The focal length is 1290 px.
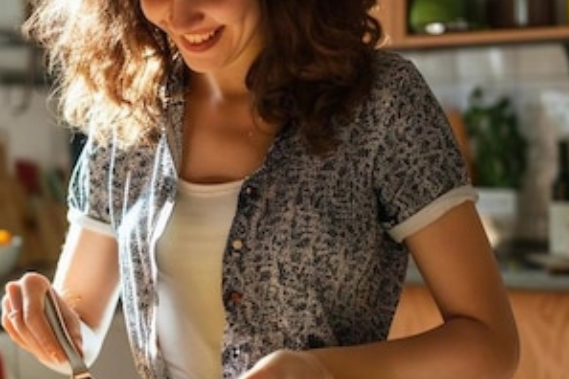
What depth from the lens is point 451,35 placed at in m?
3.20

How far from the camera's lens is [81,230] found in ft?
5.39

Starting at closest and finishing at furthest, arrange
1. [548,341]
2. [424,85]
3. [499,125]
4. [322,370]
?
[322,370], [424,85], [548,341], [499,125]

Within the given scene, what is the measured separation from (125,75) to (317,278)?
371 millimetres

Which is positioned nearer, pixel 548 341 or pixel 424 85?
pixel 424 85

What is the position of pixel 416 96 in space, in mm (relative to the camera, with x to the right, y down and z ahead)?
(151, -106, 1479)

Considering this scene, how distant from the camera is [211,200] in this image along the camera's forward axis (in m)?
1.52

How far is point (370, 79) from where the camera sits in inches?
58.1

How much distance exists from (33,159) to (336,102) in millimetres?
2035

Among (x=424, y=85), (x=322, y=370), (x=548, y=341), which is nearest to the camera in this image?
(x=322, y=370)

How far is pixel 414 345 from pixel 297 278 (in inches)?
6.7

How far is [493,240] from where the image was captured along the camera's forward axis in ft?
10.5

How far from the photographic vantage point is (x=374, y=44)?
60.0 inches

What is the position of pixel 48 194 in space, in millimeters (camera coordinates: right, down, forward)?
(-609, 12, 3338)

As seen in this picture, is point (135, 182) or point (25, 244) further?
point (25, 244)

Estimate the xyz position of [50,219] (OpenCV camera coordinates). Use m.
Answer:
(-0.59, 0.07, 3.24)

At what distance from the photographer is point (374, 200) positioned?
148cm

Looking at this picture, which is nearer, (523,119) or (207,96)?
(207,96)

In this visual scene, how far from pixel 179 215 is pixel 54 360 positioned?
24 cm

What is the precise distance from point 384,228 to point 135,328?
0.33m

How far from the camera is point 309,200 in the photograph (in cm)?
148

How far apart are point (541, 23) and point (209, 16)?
2.02m

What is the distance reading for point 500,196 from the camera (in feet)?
10.7
